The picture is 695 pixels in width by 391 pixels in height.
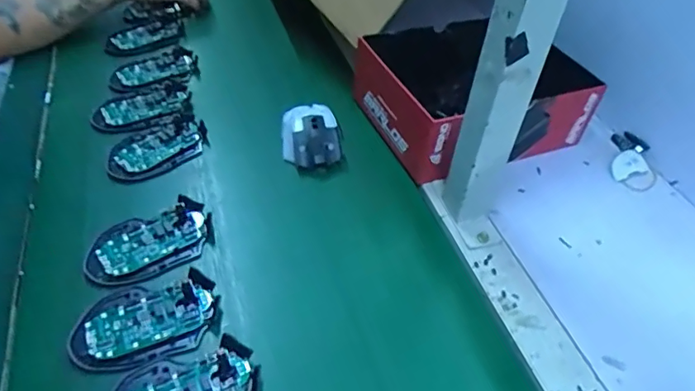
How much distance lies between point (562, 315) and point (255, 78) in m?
0.504

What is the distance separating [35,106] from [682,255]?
802 mm

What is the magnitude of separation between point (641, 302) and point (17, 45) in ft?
2.860

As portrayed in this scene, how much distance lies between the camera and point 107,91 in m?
0.676

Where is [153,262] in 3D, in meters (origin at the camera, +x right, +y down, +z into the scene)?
(-0.183, 0.063, 0.472)

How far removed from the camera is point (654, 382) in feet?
1.385

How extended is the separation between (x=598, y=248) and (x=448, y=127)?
20.2cm

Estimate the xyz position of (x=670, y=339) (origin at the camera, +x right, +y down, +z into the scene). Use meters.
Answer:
(0.290, 0.129, 0.455)

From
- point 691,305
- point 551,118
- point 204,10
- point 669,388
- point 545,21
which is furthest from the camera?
point 204,10

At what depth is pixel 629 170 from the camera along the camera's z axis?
0.605 metres

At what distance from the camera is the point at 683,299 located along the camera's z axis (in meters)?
0.486

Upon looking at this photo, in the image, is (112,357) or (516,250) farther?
(516,250)

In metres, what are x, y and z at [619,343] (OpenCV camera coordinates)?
(0.241, 0.131, 0.448)

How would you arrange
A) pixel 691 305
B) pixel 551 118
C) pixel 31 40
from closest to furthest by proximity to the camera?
pixel 691 305 → pixel 551 118 → pixel 31 40

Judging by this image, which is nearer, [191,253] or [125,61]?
[191,253]

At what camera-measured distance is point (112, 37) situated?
78.2cm

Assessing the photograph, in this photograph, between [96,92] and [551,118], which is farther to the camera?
[96,92]

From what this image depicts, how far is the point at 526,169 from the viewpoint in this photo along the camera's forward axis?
1.971 feet

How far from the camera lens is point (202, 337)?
0.425 metres

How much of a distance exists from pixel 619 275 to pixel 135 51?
0.708 metres

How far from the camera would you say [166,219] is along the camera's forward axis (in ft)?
1.650

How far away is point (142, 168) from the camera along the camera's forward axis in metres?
0.565

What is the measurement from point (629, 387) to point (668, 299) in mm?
117
